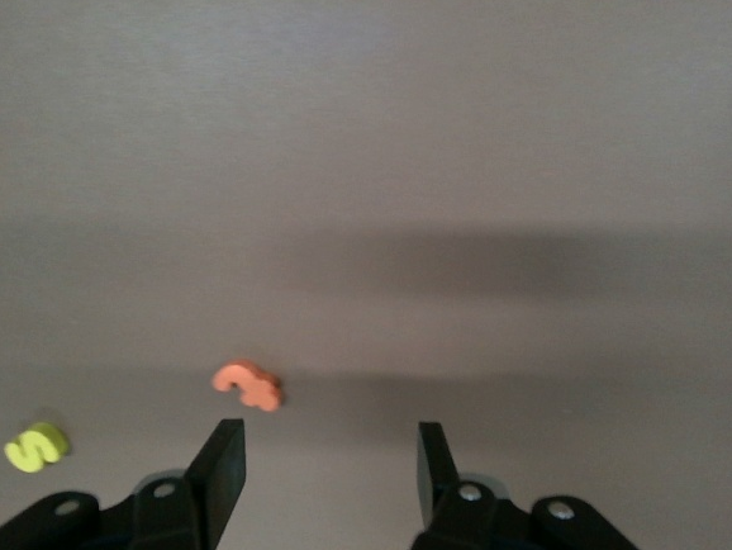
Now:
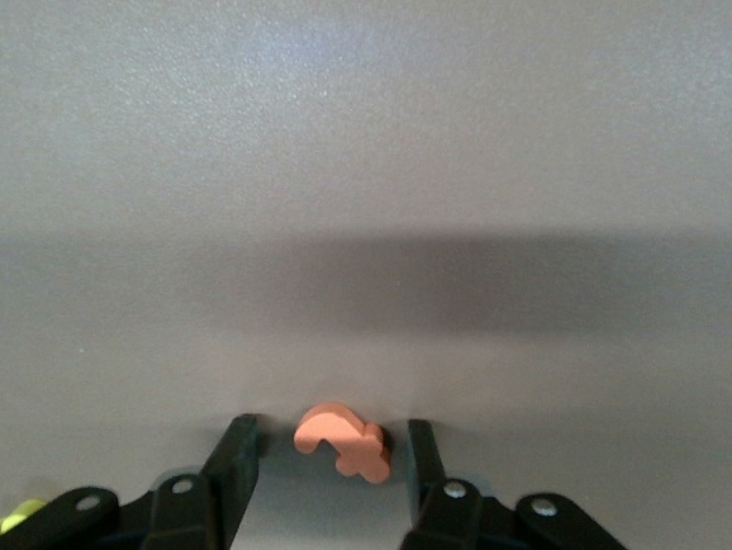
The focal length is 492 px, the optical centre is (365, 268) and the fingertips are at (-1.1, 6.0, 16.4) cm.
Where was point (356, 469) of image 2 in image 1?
[254, 401]
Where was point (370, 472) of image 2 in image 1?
[263, 403]
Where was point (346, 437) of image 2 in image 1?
[248, 381]
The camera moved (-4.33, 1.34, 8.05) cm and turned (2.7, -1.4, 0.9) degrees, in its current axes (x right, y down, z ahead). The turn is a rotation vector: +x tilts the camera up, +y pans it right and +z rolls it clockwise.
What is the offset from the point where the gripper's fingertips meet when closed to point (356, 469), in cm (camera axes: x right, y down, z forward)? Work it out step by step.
Match in image 1: (254, 401)
Lens distortion: small
Corrected for the turn = (254, 401) rotated by (-2.7, 1.4, -0.9) degrees = (267, 427)
Parallax in x = 267 - 356 = -89 px
Pixels from centre = 267 - 365 = -98 px
Depth = (focal length * move right - pixels from centre * move ahead) / parallax = (492 * (-4.33) - (-98) * 8.05) / (-89) = (-2130.36 - (-788.9)) / (-89) = -1341.46 / (-89) = 15.1 cm
Right of the camera = (x - centre x) * depth / focal length = (356 - 365) * 15.1 / 492 = -0.3 cm
Down from the camera = (y - centre y) * depth / focal length = (469 - 268) * 15.1 / 492 = 6.2 cm
Offset = (right, down, depth) - fingertips = (-0.3, 6.2, 15.1) - (-1.1, 6.0, 16.4) = (0.8, 0.2, -1.3) cm
Between the fingers? yes
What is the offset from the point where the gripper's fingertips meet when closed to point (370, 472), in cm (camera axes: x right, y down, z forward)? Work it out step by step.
Match in image 1: (263, 403)
Lens distortion: small
Corrected for the turn = (263, 403) rotated by (-2.7, 1.4, -0.9) degrees = (276, 429)
Parallax in x = 276 - 370 = -94 px
Pixels from centre = 276 - 365 = -89 px
Depth = (focal length * move right - pixels from centre * move ahead) / parallax = (492 * (-4.33) - (-89) * 8.05) / (-94) = (-2130.36 - (-716.45)) / (-94) = -1413.91 / (-94) = 15.0 cm
Right of the camera = (x - centre x) * depth / focal length = (370 - 365) * 15.0 / 492 = 0.2 cm
Down from the camera = (y - centre y) * depth / focal length = (472 - 268) * 15.0 / 492 = 6.2 cm
Offset = (right, down, depth) - fingertips = (0.2, 6.2, 15.0) - (-1.1, 6.0, 16.4) = (1.3, 0.2, -1.4) cm
Between the fingers? yes
